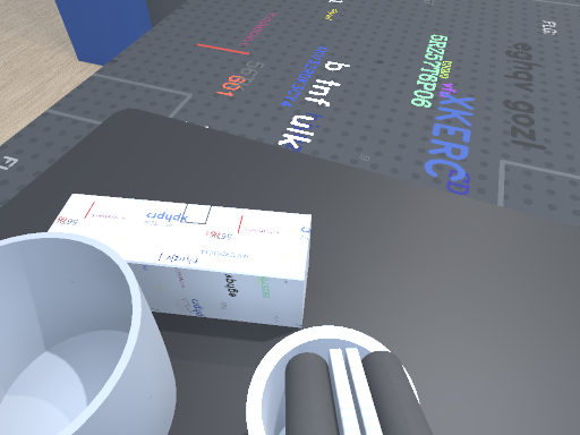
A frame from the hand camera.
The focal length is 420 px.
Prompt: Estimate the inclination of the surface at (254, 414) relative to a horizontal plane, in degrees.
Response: 0 deg

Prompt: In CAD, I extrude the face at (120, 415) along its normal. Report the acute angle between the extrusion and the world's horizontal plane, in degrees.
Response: 1 deg

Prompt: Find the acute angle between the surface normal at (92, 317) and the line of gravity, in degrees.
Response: 86 deg

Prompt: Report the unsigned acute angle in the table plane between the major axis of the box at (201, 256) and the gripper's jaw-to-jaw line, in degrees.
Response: 8 deg

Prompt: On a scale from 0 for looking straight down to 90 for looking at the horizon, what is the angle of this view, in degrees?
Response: 42 deg

